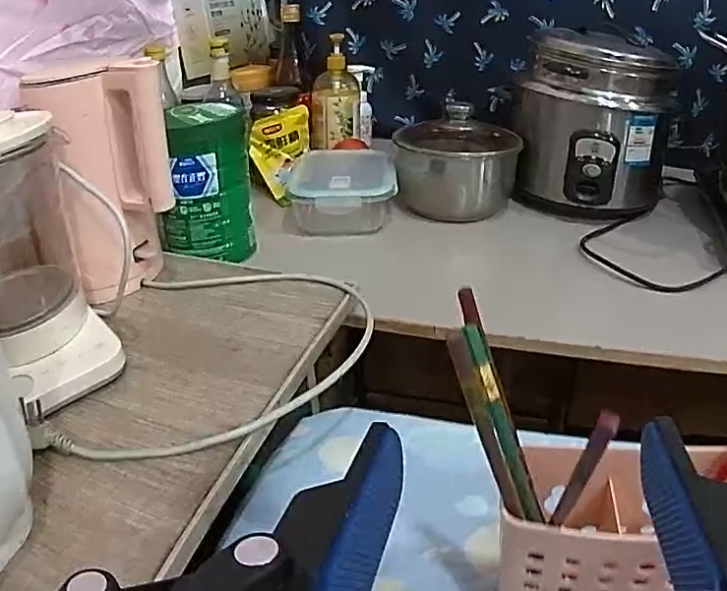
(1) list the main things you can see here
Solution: There's a pink kettle, a blender-like appliance, a green canister, bottles, a yellow packet, a clear food container, a lidded metal pot, a rice cooker, and a pink perforated holder with sticks in it.
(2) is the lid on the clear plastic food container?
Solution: Yes, the lid is on the container.
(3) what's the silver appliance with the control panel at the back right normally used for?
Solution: It's normally used for cooking rice.
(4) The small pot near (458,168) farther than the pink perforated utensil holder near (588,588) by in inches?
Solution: 20.6
